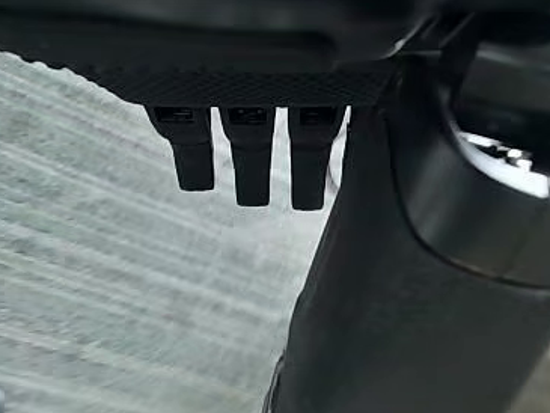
what depth is the spot at pixel (240, 235) at
Measure in inches. 25.3 inches
How far are the spot at pixel (513, 162) and the spot at pixel (91, 263) from each other (inches)? 22.6 inches
For the log: distance between the spot at pixel (240, 235) and the spot at pixel (299, 317) (inches)? 21.9 inches
